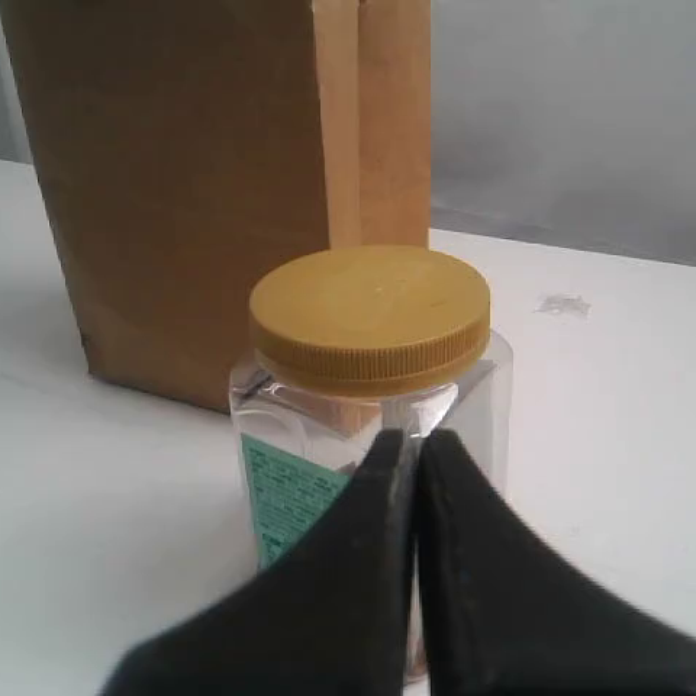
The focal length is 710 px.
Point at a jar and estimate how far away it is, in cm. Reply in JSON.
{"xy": [371, 364], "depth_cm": 23.6}
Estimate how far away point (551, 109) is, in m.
0.797
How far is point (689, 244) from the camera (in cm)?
78.5
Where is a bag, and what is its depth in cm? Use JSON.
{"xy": [192, 190], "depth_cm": 40.1}
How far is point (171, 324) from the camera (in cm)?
45.3
